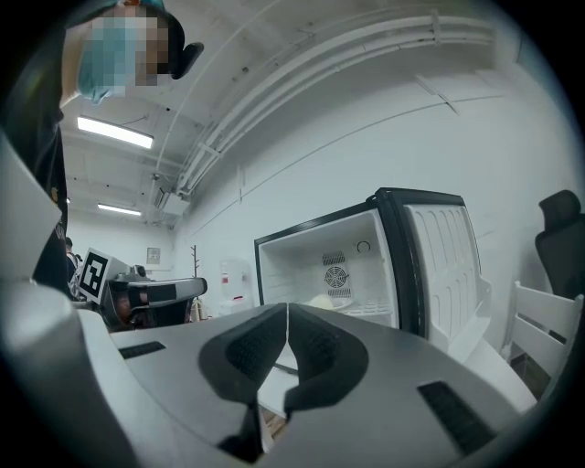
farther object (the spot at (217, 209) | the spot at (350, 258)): The spot at (217, 209)
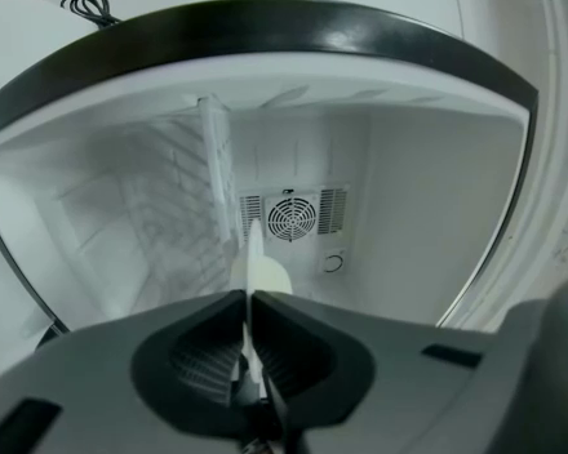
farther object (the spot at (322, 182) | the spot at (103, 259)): The spot at (322, 182)
